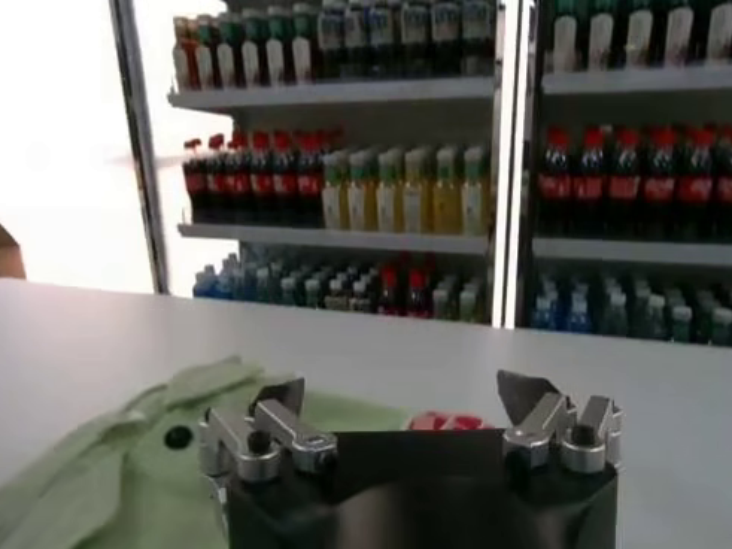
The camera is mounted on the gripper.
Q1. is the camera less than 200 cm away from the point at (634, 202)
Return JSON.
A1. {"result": true}

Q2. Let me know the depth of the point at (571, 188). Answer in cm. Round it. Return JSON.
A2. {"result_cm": 108}

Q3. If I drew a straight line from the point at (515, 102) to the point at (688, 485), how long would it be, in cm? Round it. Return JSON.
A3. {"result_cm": 85}

